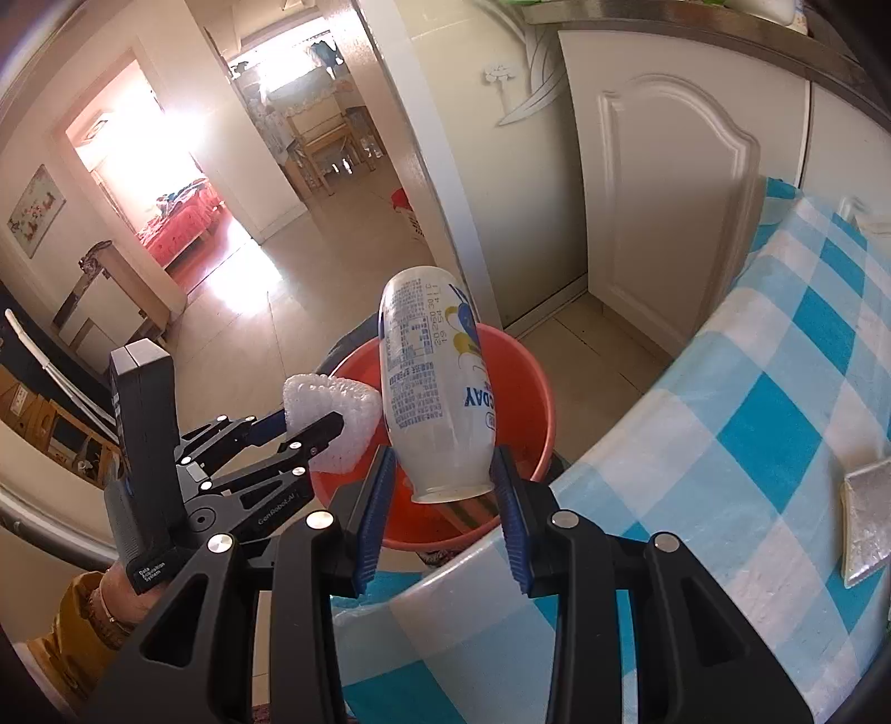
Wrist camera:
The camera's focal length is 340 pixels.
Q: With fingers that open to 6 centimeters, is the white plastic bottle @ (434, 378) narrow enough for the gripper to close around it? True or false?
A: True
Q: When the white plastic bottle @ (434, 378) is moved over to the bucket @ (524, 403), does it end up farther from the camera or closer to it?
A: farther
